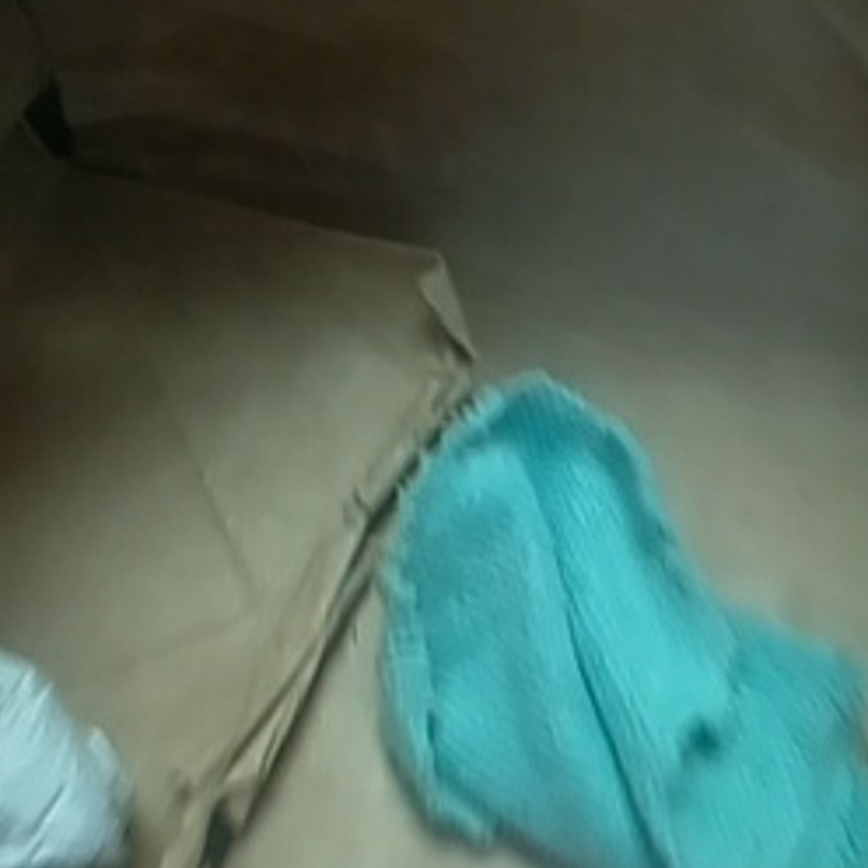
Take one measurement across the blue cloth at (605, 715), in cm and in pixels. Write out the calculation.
True size ≈ 5.3 cm
Edge pixels: (477, 842), (719, 603)
Size in the image = √((719 - 477)² + (842 - 603)²) = 340 px
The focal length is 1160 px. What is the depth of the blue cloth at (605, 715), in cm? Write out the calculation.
Distance from the camera = focal length × true size / size in the image = 1160 × 5.3 / 340 = 18.1 cm
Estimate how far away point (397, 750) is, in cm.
18.6
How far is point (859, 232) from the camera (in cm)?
20.8
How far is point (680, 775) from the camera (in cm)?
17.2
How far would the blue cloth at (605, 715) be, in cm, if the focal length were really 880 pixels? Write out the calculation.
Distance from the camera = focal length × true size / size in the image = 880 × 5.3 / 340 = 13.7 cm
